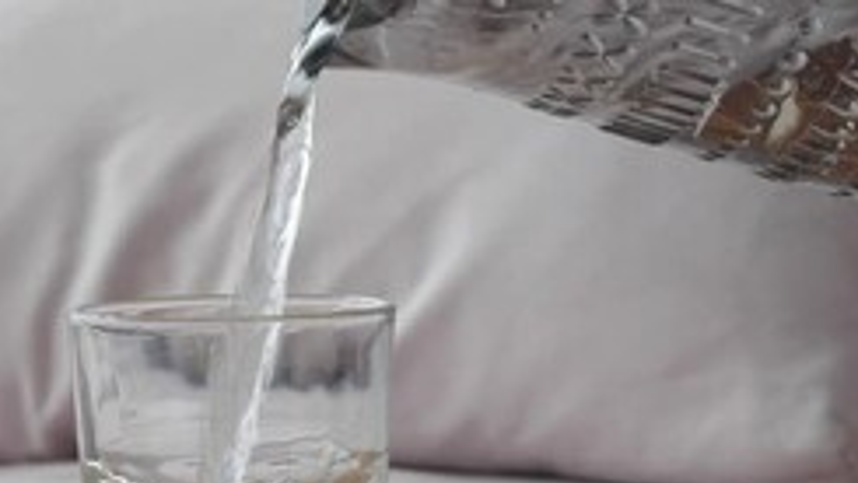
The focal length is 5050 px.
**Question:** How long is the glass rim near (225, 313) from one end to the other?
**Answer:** 0.09 meters.

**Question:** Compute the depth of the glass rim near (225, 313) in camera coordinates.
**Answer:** 1.36 meters.

